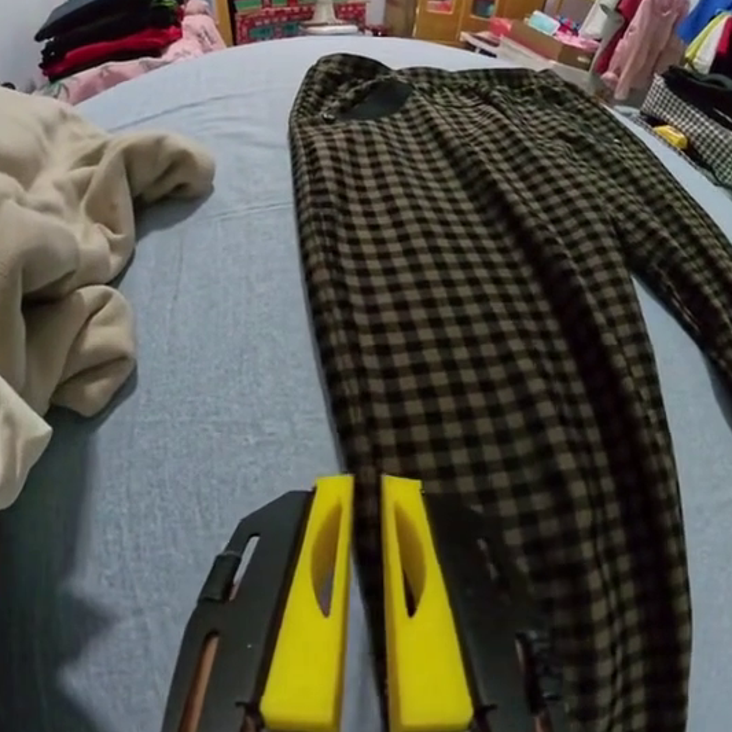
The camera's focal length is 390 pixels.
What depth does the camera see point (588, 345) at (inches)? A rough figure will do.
roughly 9 inches
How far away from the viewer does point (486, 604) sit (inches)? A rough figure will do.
roughly 3 inches
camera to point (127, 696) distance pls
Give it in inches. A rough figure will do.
roughly 5 inches
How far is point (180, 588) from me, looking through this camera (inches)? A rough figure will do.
roughly 6 inches
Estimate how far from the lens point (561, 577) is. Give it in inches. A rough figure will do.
roughly 6 inches
